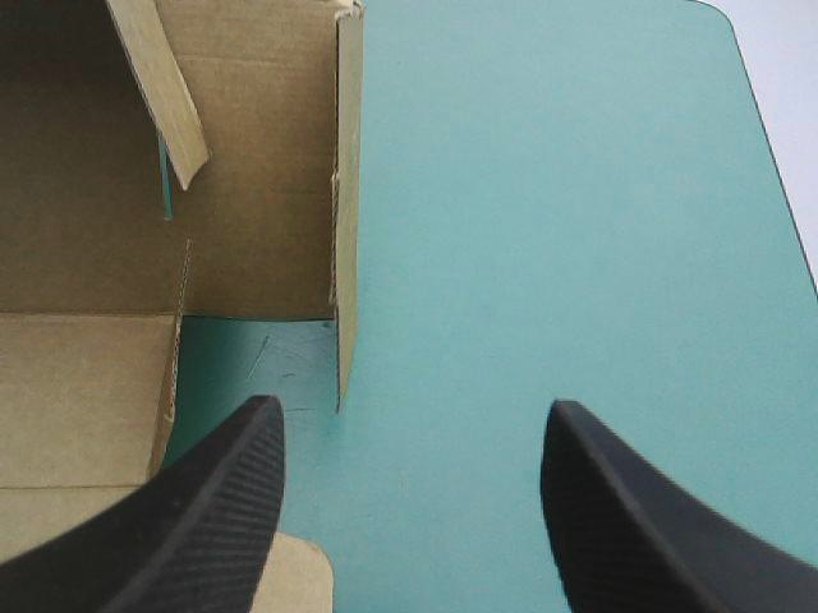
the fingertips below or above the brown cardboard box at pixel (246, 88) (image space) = below
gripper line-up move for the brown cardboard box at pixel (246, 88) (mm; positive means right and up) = [-72, 52]
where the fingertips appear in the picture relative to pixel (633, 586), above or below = above
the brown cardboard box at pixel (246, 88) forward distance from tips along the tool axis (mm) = 185
